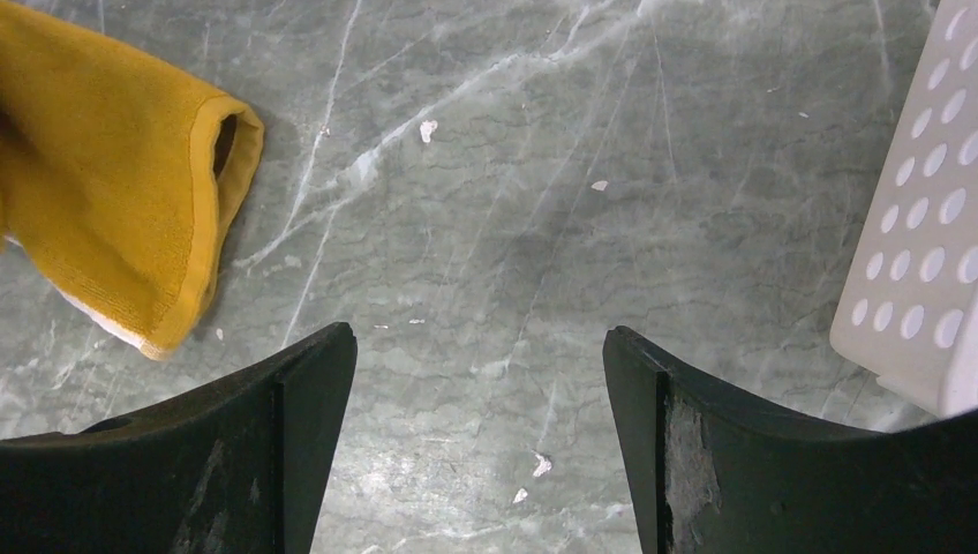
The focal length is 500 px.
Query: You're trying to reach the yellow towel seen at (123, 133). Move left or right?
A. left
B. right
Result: A
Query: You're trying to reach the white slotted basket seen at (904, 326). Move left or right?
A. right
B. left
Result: A
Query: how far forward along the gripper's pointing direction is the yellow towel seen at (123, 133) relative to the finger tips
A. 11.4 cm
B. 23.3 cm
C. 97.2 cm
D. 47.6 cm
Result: A
